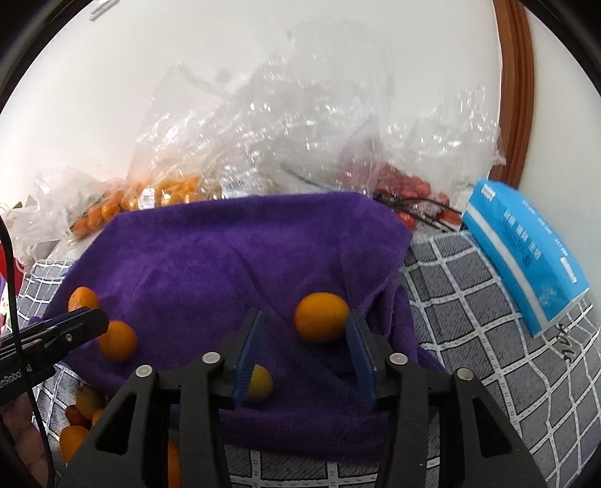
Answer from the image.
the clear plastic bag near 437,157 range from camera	26.3 centimetres
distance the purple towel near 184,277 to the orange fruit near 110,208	28.1 centimetres
